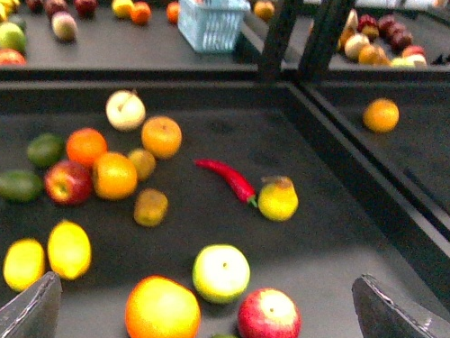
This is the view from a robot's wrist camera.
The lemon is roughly 0.064 m across.
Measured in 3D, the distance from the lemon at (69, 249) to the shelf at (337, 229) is 0.497 m.
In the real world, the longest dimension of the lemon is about 0.092 m.
